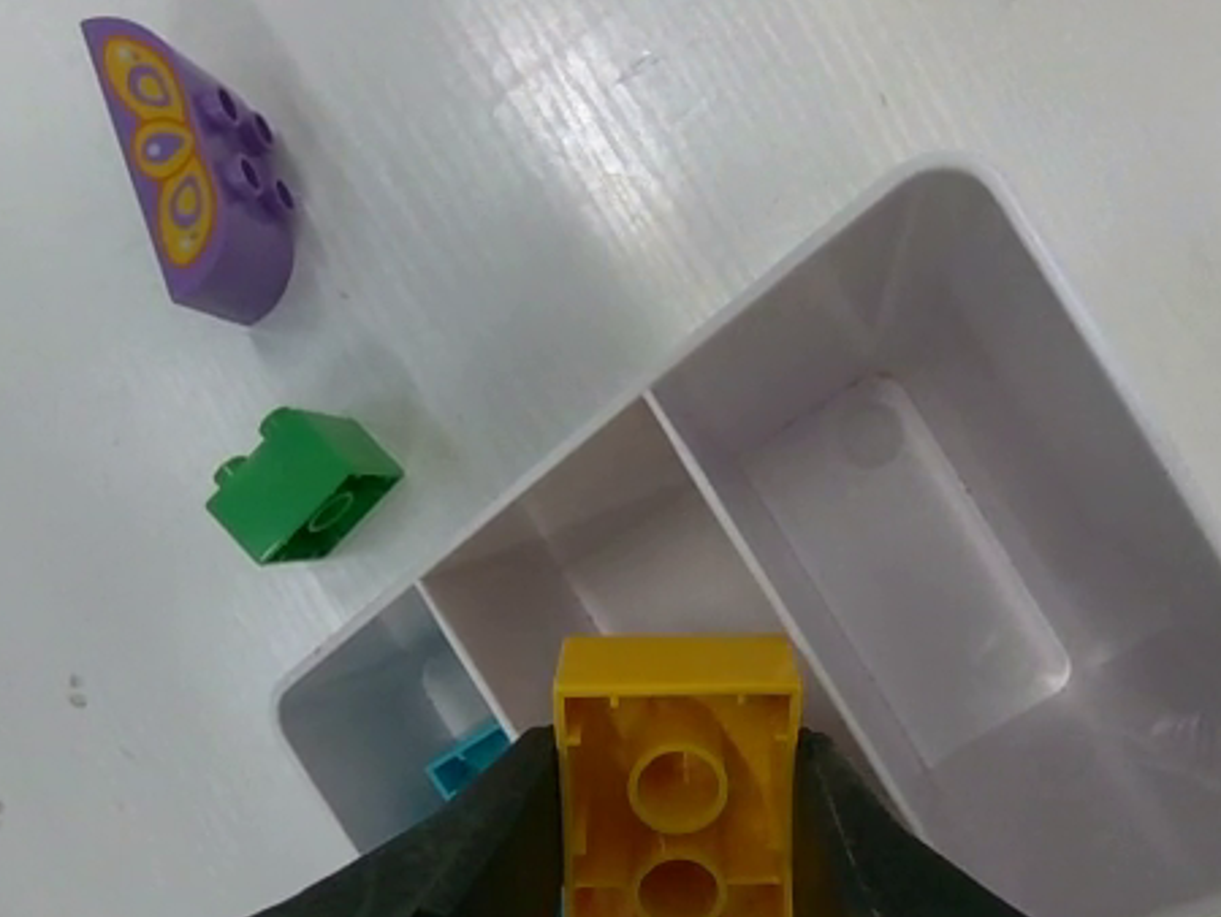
A person facing toward the camera: which side of the green lego at pixel column 318, row 470 is the yellow lego at pixel column 674, row 723 on for them, left or right?
=> left
With pixel rows counted downward from the top edge, which has the smaller row number, the purple brick at pixel column 215, row 204 or the yellow lego at pixel column 674, row 723?
=> the purple brick
Suppose the image is mirrored so that its left and right trade places. Is the green lego at pixel column 318, row 470 then on the left or right side?
=> right
If a level laser beam moves upward across the image from its bottom, which of the green lego at pixel column 318, row 470 or the yellow lego at pixel column 674, row 723 does it cross first?
=> the yellow lego
Suppose someone mistakenly exchanged the positions of the purple brick at pixel column 215, row 204 and the yellow lego at pixel column 674, row 723. Would the yellow lego at pixel column 674, row 723 end up on the left or right of the purple brick at pixel column 215, row 204 from this camera's view?
=> left
If this picture were rotated 90 degrees clockwise, which of the green lego at pixel column 318, row 470 or the purple brick at pixel column 215, row 204 would be further left?
=> the green lego
